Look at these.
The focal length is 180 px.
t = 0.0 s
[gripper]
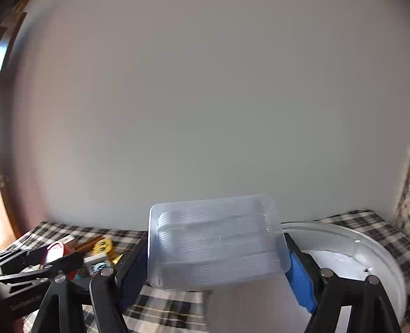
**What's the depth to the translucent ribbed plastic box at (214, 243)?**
~0.092 m.

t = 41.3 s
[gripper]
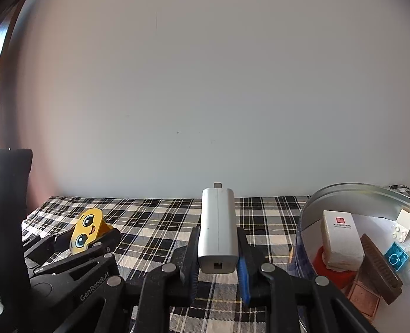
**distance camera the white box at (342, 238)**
~0.132 m.

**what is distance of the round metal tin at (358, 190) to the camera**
~0.208 m.

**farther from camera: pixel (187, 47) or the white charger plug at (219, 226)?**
Pixel (187, 47).

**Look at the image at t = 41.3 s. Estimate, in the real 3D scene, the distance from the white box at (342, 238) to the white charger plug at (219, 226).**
~0.140 m.

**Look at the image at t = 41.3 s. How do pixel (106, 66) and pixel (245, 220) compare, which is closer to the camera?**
Pixel (245, 220).

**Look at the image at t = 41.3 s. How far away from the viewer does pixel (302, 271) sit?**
~0.117 m.

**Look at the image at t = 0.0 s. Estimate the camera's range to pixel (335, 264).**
~0.204 m.

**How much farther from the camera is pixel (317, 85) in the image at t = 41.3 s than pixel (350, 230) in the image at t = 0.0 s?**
0.064 m.

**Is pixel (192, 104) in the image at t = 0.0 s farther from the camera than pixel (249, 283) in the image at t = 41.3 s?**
Yes.

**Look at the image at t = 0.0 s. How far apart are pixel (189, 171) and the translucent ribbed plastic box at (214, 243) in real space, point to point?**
~0.303 m.

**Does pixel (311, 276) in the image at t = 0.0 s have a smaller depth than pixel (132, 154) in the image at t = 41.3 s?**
Yes.

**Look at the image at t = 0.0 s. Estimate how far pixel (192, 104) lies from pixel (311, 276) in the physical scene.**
~0.363 m.

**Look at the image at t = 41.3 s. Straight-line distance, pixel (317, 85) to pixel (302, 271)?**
~0.320 m.

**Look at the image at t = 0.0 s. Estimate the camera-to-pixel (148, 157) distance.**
~0.399 m.

